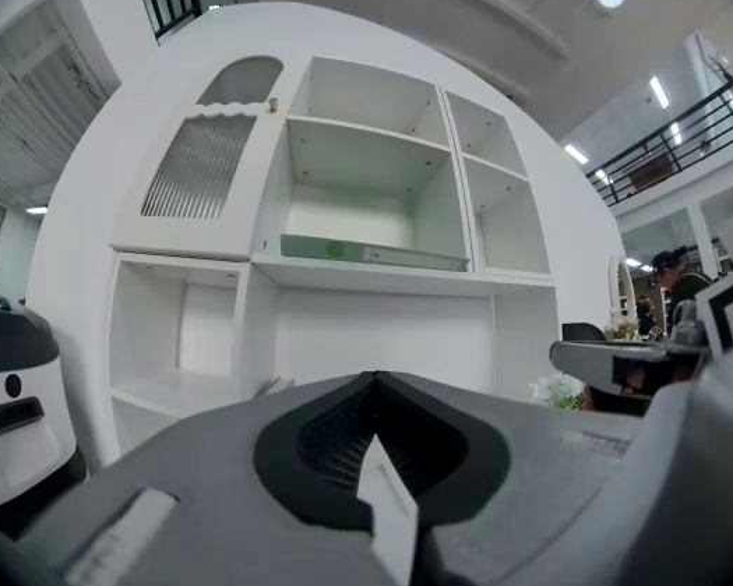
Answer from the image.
the thin green strip seen at column 369, row 251 distance from viewpoint: 33 centimetres
closest to lens, the spot at pixel column 548, row 168 or the spot at pixel column 524, row 370: the spot at pixel column 524, row 370
camera range to the spot at pixel column 312, row 184: 59 centimetres
farther target (the spot at pixel column 510, row 243, the spot at pixel column 549, row 140): the spot at pixel column 549, row 140
